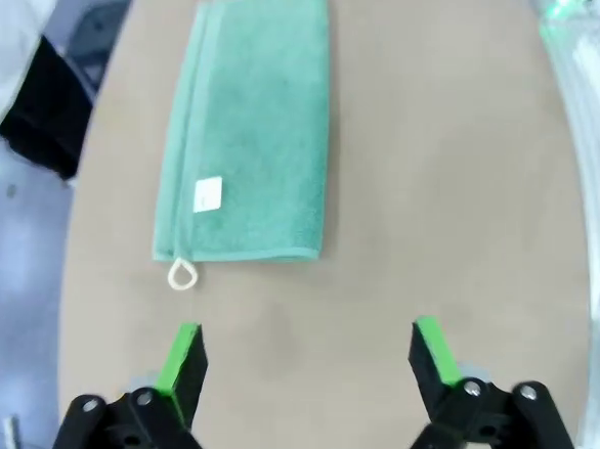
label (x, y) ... (209, 193)
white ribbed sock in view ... false
